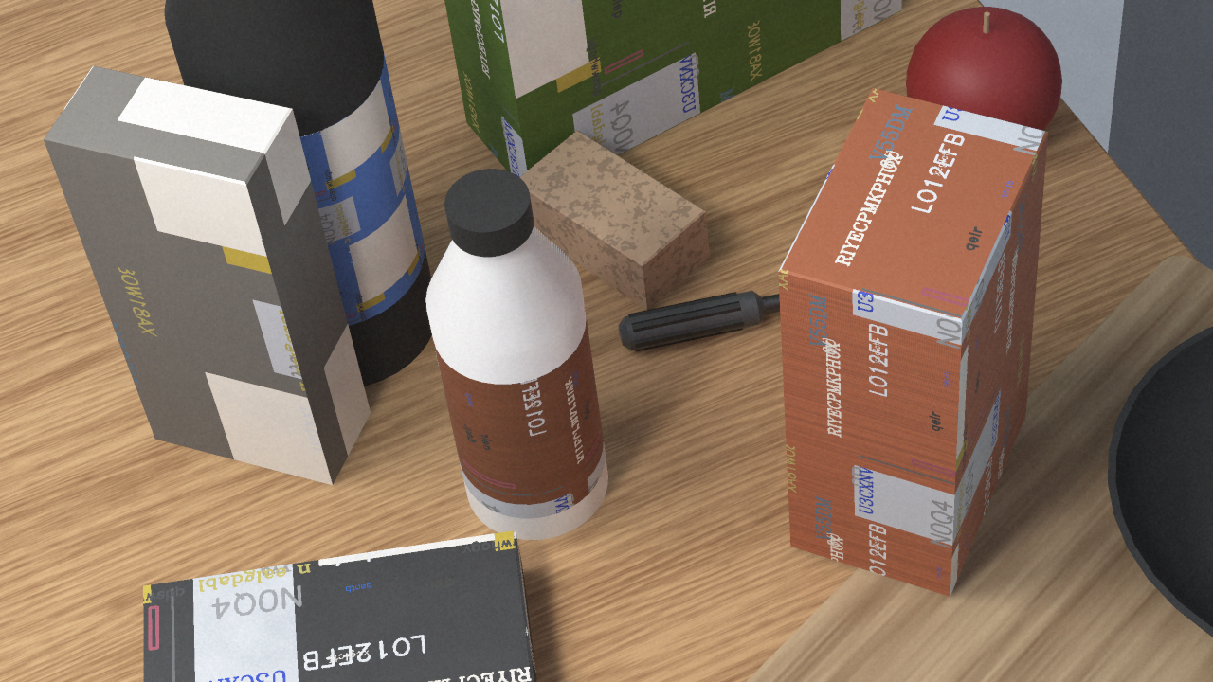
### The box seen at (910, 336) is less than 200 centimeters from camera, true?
yes

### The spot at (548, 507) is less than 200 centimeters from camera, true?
yes

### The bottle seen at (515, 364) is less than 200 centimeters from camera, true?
yes

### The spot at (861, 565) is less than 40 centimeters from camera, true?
no

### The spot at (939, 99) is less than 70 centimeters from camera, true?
no

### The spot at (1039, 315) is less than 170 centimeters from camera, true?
yes

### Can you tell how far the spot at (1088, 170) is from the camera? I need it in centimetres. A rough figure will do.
approximately 108 centimeters

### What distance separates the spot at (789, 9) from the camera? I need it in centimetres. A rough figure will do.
approximately 111 centimeters

